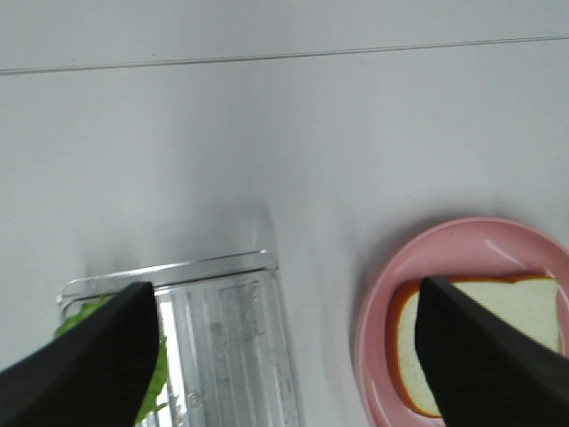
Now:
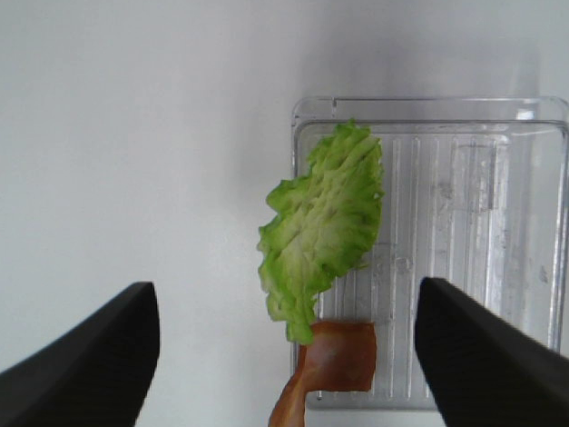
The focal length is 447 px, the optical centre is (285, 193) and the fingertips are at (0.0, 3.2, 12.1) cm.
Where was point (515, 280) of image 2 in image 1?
[288, 390]
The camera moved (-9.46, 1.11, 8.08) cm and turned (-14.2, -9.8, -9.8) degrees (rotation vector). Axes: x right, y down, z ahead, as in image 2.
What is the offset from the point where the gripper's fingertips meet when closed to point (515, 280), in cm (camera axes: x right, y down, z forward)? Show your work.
In image 1: (288, 390)
Lens distortion: small
Corrected for the turn = (288, 390) rotated by (14.2, 9.8, 9.8) degrees = (340, 274)
Shift in x = 340 − 515 = -175 px
Pixels from centre = 340 − 285 = 55 px
Depth = (focal length × move right − pixels from centre × move ahead) ÷ shift = (447 × (-9.46) − 55 × 8.08) ÷ (-175) = (-4228.62 − 444.4) ÷ (-175) = -4673.02 ÷ (-175) = 26.7 cm
Right of the camera ≈ 13.5 cm
Down from the camera ≈ 5.1 cm
Offset = (right, down, depth) − fingertips = (13.5, 5.1, 26.7) − (0.0, 3.2, 12.1) = (13.5, 1.9, 14.6) cm
Is that point where the fingertips would close? no
